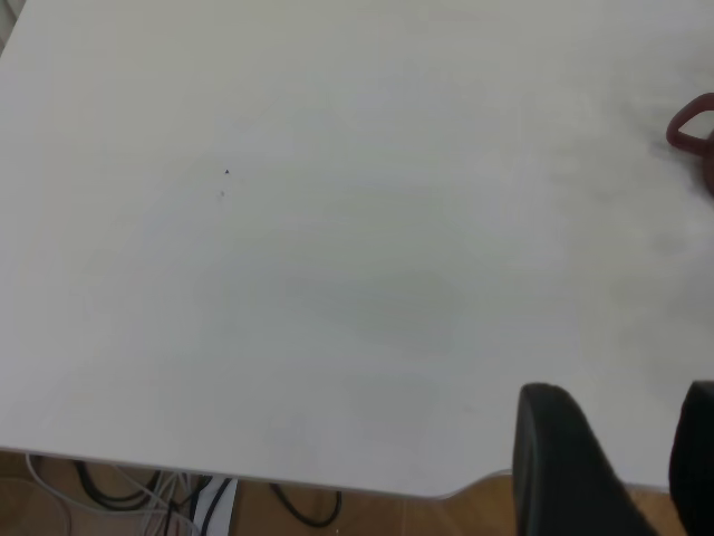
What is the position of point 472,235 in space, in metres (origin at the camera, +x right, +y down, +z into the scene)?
(0.085, -0.033, 0.540)

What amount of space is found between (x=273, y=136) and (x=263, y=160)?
2.5cm

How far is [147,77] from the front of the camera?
59.9cm

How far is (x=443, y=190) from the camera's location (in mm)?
557

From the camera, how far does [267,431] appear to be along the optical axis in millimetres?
469

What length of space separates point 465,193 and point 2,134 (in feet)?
1.262

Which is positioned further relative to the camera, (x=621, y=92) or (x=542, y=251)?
(x=621, y=92)

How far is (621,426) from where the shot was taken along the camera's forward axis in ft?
1.564

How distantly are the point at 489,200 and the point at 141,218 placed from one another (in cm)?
27.7

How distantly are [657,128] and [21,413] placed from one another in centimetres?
54.5

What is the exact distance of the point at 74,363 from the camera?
1.597 feet

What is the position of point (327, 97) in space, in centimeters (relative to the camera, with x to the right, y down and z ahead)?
(-3.2, -15.5, 59.5)

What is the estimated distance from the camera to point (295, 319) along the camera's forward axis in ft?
1.657

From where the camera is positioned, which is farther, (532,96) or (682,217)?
(532,96)

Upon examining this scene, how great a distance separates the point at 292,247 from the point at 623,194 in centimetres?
27.1

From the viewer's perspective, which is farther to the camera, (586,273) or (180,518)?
(180,518)

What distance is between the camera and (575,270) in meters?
0.529

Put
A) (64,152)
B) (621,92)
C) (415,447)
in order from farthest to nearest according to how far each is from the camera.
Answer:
(621,92), (64,152), (415,447)

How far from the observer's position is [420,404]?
480 millimetres

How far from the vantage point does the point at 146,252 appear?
1.726ft

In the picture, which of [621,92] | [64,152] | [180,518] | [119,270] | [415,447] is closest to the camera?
[415,447]

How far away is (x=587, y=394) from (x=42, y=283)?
40.5 centimetres

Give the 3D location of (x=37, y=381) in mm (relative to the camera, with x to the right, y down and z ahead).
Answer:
(-228, 73, 481)
